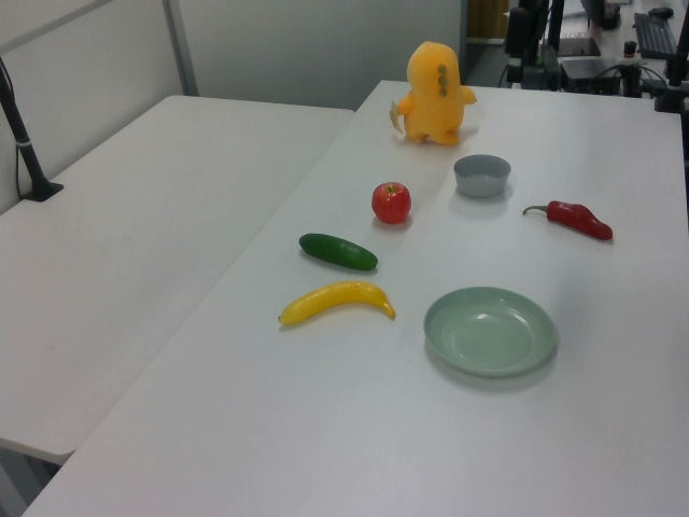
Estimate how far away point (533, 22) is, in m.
0.919
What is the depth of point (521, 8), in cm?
91.0
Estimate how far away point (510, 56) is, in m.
0.925
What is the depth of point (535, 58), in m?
1.010
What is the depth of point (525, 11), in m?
0.881
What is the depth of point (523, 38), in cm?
89.2
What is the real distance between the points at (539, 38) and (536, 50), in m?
0.018
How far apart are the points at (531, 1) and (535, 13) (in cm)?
2.6
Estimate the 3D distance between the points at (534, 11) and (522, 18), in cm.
4.6
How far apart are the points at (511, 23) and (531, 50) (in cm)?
12.9
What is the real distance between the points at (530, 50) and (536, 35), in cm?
2.3
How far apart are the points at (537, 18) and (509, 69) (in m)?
0.076
